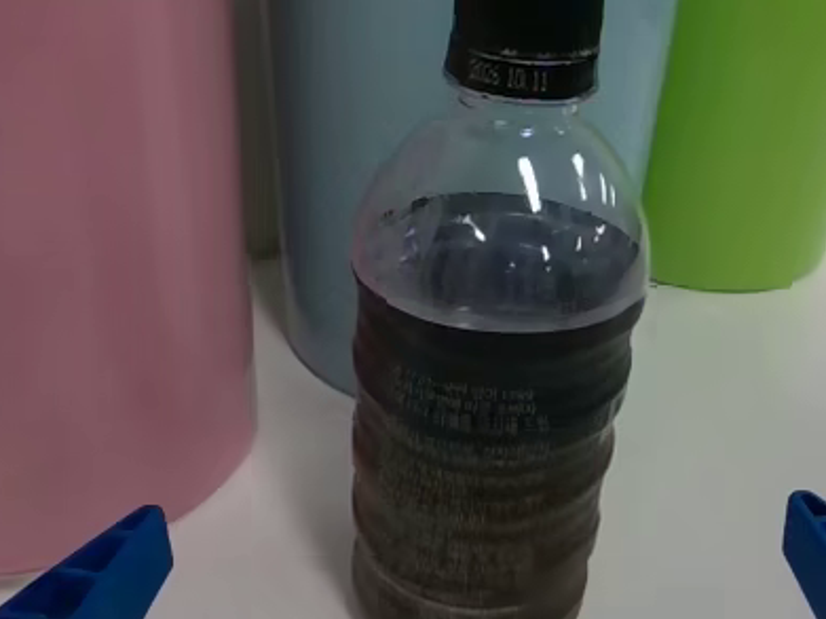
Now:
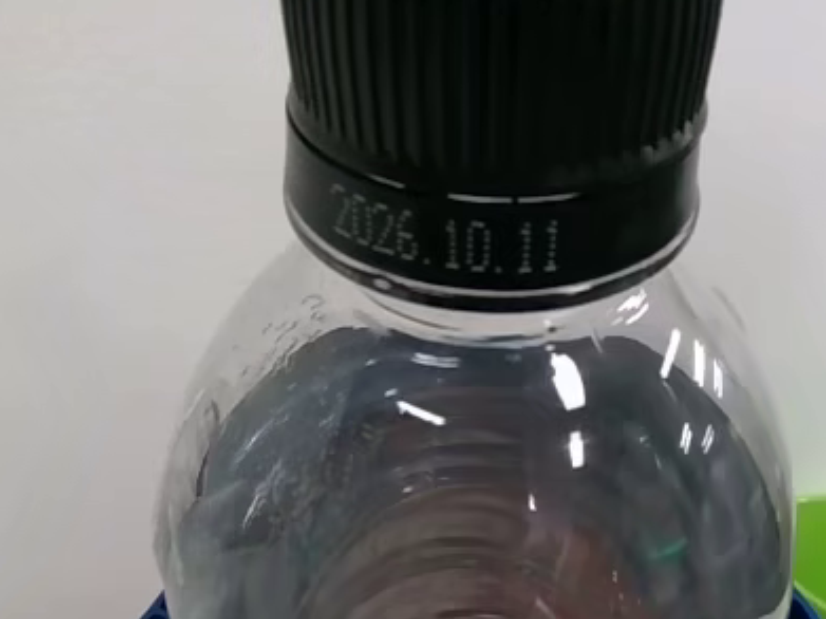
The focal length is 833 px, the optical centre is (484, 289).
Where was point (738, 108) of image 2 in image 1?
out of view
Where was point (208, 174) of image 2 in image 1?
out of view
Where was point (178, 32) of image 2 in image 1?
out of view
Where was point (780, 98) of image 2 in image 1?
out of view
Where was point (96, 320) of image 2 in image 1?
out of view
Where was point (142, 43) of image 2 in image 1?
out of view
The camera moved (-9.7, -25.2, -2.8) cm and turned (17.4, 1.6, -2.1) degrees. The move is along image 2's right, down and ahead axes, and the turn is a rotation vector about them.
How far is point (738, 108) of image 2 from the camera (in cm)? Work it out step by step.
Match in image 1: out of view, so can't triangulate
Depth by eye ≈ 41.7 cm
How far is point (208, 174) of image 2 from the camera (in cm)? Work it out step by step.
Match in image 1: out of view, so can't triangulate
Depth by eye ≈ 32.6 cm
